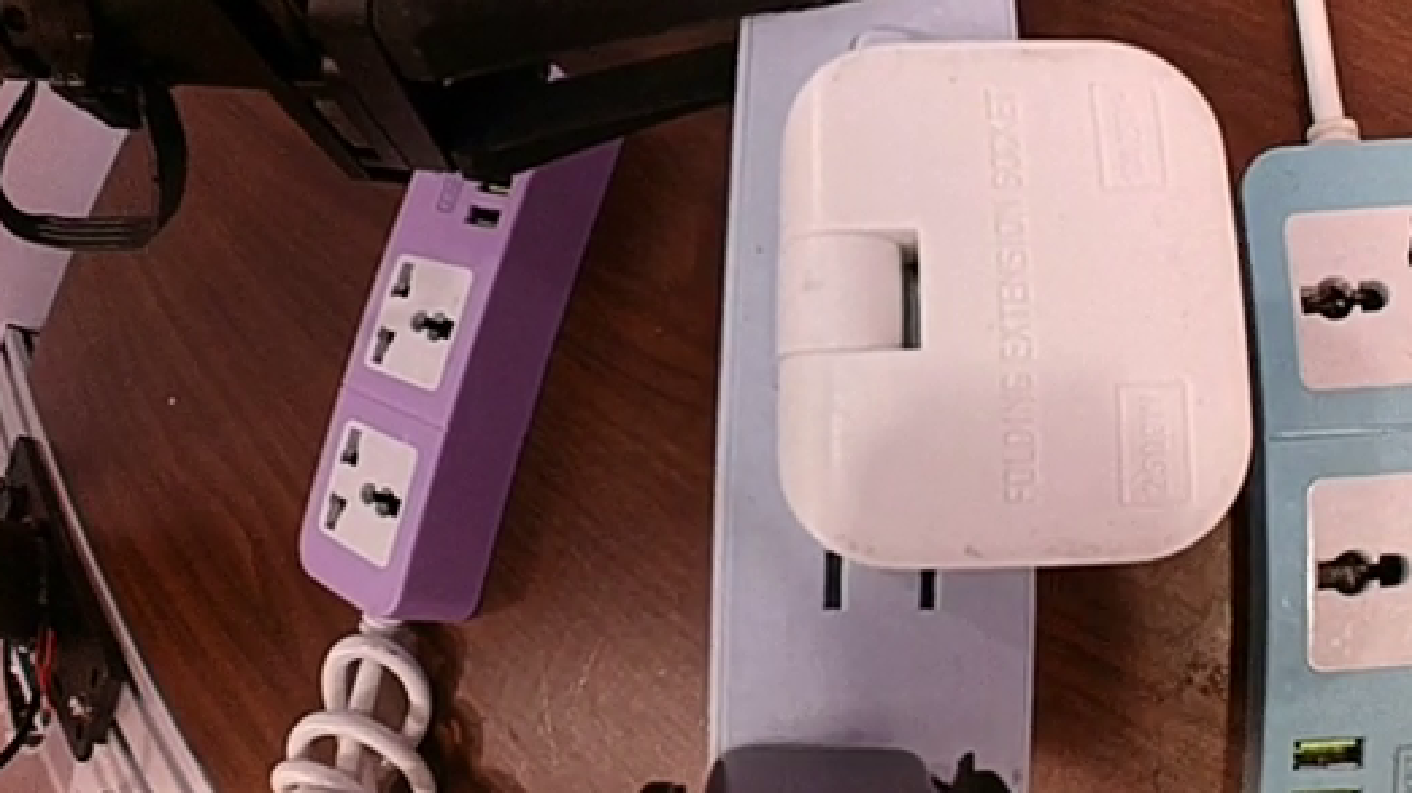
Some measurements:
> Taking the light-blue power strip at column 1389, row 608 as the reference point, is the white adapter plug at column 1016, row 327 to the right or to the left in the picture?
left
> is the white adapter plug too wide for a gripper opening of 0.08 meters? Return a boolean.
false
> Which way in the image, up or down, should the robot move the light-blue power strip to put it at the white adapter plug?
up
